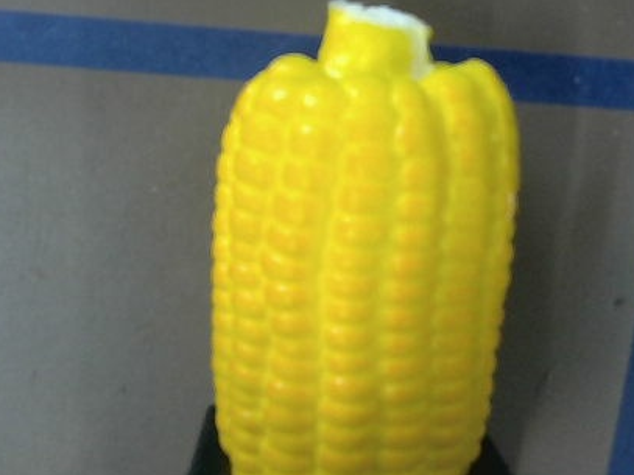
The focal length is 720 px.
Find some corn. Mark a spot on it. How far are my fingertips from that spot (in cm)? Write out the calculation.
Where the fingertips would meet: pixel (337, 446), depth ≈ 16.0 cm
Corn: pixel (368, 164), depth ≈ 10.6 cm
Ahead = object depth − fingertip depth = 10.6 − 16.0 = -5.4 cm
Right of the fingertips ≈ 0.0 cm
Down from the fingertips ≈ -6.1 cm
Straight-line distance = √(ahead² + right² + down²) = √((-5.4)² + 0.0² + (-6.1)²) = 8.1 cm
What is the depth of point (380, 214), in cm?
10.7
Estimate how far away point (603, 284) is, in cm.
15.7
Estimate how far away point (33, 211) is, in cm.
15.2
